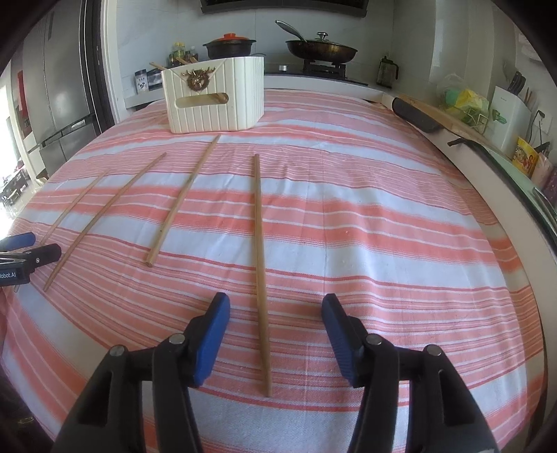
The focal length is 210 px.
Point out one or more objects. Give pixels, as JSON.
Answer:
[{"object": "frying pan", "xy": [320, 47]}, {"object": "lidded pot", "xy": [229, 45]}]

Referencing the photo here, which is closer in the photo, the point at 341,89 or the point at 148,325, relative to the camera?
the point at 148,325

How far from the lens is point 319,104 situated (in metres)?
0.460

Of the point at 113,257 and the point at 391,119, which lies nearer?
the point at 113,257

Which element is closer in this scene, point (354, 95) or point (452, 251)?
point (452, 251)

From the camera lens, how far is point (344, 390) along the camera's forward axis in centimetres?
8.7

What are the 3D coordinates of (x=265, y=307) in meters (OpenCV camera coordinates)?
(-0.006, 0.039, 0.122)

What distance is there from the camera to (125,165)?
0.820ft

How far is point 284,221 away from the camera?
0.171m

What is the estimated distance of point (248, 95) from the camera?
0.896 feet

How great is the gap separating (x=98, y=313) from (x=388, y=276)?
0.210 m

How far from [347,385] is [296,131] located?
0.326 m

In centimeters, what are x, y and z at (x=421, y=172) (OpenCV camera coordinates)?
(21.1, -9.9, 24.4)

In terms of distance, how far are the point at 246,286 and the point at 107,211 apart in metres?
0.183

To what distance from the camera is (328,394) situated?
8.6cm

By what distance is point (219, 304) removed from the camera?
0.328 feet

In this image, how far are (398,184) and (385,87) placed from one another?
108.4 cm

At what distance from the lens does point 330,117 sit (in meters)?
0.361
